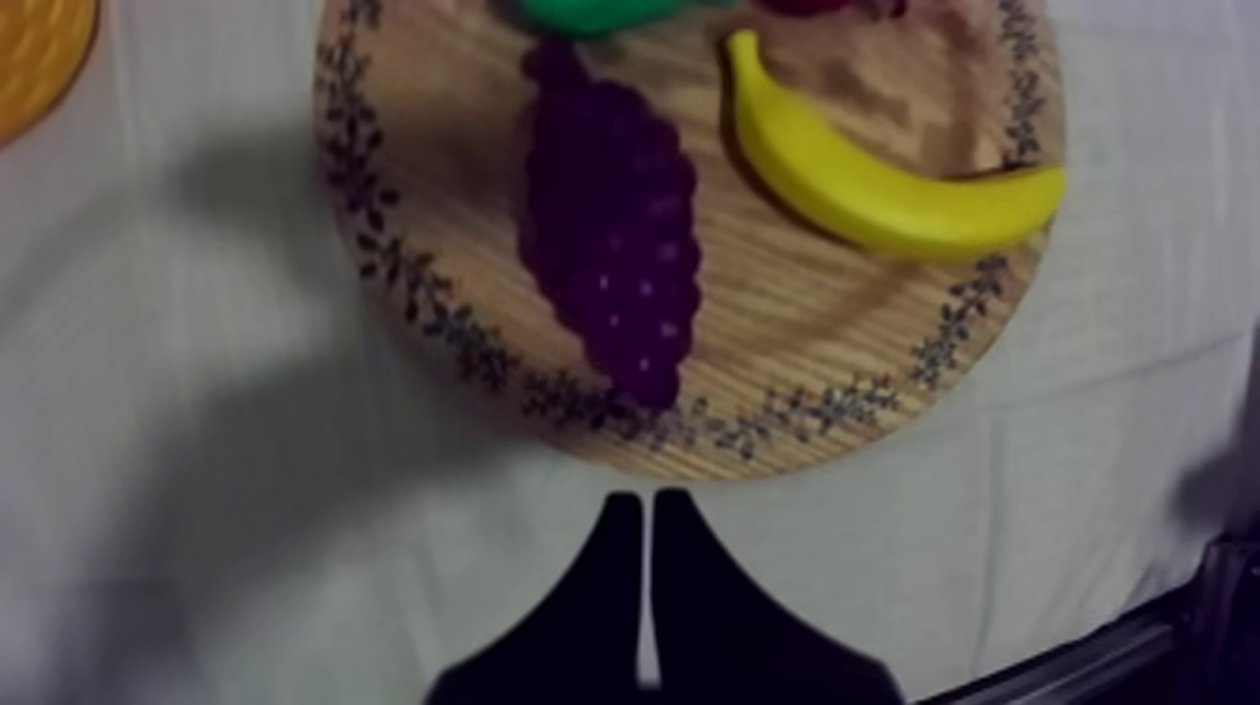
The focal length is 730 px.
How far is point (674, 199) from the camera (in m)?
0.23
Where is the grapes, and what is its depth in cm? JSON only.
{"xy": [610, 235], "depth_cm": 22.8}
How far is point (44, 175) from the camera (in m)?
0.25
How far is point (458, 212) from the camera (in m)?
0.27
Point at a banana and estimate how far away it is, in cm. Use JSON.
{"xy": [884, 190], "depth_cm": 25.4}
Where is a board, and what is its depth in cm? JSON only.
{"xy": [846, 319], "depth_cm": 29.6}
